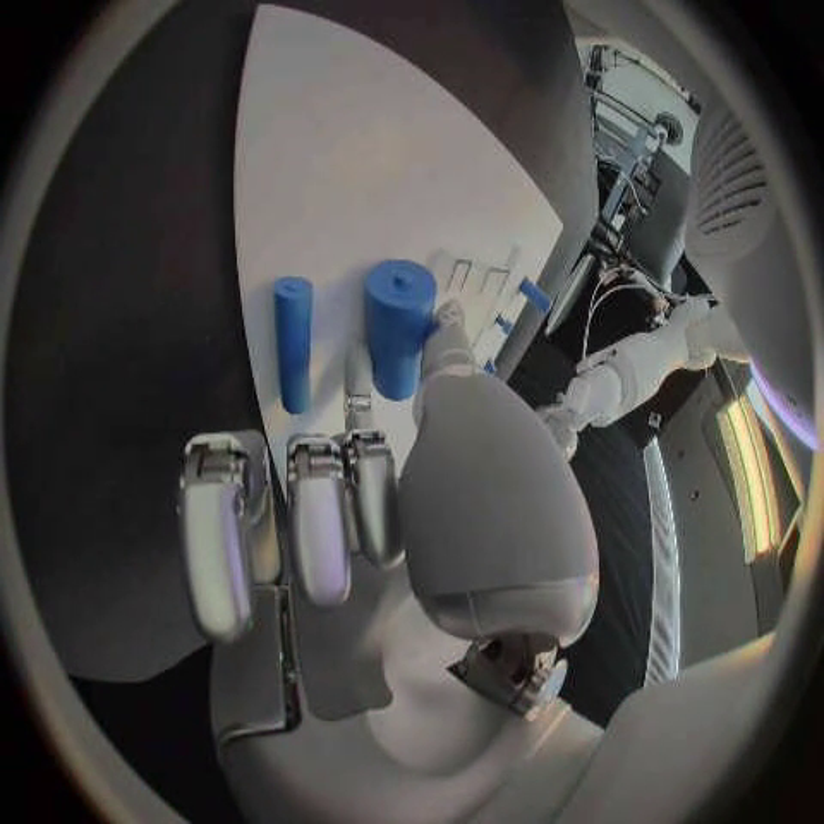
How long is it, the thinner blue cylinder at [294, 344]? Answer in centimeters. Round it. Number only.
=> 5
